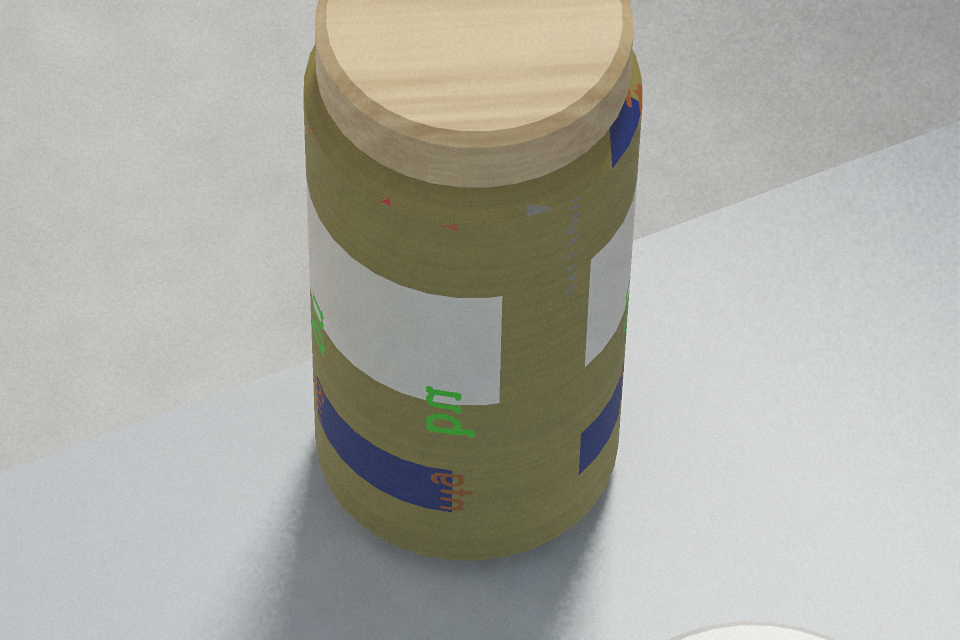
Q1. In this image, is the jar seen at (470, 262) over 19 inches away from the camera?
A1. yes

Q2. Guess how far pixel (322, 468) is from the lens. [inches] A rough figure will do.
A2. around 32 inches

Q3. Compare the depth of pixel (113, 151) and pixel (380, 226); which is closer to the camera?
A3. pixel (380, 226)

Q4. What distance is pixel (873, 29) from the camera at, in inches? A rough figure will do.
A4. around 35 inches

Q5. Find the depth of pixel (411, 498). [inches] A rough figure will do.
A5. around 31 inches

